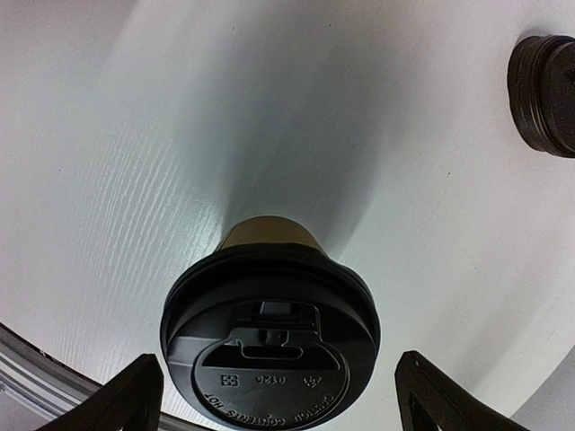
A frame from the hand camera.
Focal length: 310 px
Q1. Please estimate how far the takeout coffee at (269, 346) lies from the surface at (400, 103). A rough figure will do.
A1. 6 in

Q2. the camera and the takeout coffee at (269, 346) more than 5.2 in apart?
A2. no

Q3. Which is the more distant of the surface at (240, 418) and the surface at (359, 88)?
A3. the surface at (359, 88)

Q4. How far does the camera sit from the surface at (252, 211)? A rough figure will do.
A4. 7 in

Q5. For the surface at (154, 366) and the surface at (400, 103), which is farther from the camera?
A5. the surface at (400, 103)

Q6. How much distance separates the camera from the surface at (363, 74)? A rough figure will do.
A6. 6 in

Q7. The surface at (514, 140) is how far from the camera? A rough figure will do.
A7. 7 in

Q8. What is the distance between the surface at (240, 418) and the surface at (359, 88), measured point to point? A rough figure will do.
A8. 7 in

